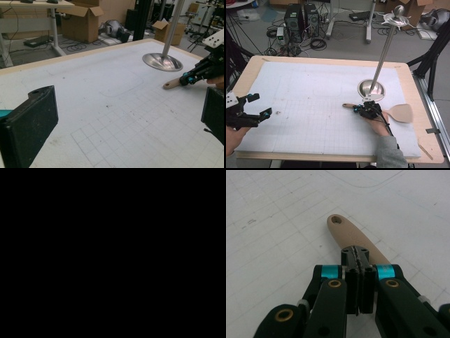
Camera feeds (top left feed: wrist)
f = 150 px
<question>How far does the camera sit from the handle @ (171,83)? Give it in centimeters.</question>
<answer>42.8 cm.</answer>
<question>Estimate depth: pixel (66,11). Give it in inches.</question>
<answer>85.8 in.</answer>
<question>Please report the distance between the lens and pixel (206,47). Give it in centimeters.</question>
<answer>38.9 cm.</answer>
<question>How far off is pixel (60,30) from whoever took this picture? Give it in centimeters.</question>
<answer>262.5 cm.</answer>
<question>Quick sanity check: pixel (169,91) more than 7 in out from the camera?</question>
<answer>Yes.</answer>
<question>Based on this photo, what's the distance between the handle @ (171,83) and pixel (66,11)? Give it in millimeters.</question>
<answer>2192 mm.</answer>
